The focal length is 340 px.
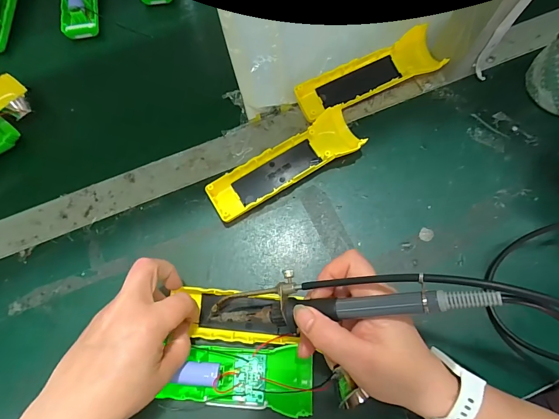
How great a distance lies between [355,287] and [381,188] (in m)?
0.145

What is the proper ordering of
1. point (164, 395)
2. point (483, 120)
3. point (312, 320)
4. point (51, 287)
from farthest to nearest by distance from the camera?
point (483, 120) > point (51, 287) > point (164, 395) > point (312, 320)

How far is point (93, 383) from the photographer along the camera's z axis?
8.34 inches

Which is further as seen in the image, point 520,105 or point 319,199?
point 520,105

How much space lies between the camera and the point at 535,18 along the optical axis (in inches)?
16.50

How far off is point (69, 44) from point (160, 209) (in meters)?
0.266

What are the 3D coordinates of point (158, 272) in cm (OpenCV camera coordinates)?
(-9.5, 4.9, 26.6)

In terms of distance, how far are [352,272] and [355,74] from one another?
0.238m

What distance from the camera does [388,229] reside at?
0.344 m

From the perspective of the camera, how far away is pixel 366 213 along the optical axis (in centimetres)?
34.8

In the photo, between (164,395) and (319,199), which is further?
(319,199)

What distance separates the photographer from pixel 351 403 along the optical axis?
284 mm

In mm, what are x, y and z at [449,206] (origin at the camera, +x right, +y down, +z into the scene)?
(171, -3, 349)

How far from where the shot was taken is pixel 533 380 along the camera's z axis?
0.302 meters

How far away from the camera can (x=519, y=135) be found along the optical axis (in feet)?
1.224

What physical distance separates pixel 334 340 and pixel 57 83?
0.458 metres

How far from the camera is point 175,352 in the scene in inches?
10.25

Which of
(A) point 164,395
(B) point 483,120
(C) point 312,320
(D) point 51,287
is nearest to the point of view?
(C) point 312,320

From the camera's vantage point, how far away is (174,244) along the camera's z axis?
13.32 inches

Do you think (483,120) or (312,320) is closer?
(312,320)

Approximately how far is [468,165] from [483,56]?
0.117 metres

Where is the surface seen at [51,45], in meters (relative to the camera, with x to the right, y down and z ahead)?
(-0.290, -0.209, 0.427)

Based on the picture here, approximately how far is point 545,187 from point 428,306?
0.809 feet
